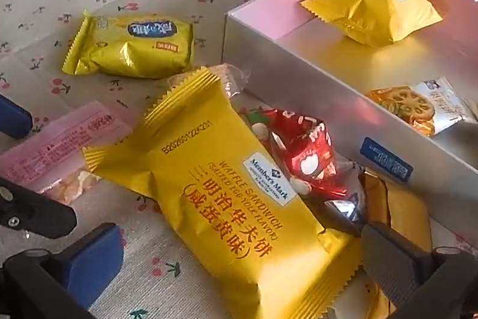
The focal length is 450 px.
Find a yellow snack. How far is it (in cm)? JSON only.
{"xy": [190, 154], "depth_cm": 17.1}
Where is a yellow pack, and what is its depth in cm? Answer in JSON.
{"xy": [130, 46], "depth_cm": 28.1}
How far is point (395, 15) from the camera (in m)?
0.299
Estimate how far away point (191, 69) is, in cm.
29.0
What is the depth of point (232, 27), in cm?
26.5
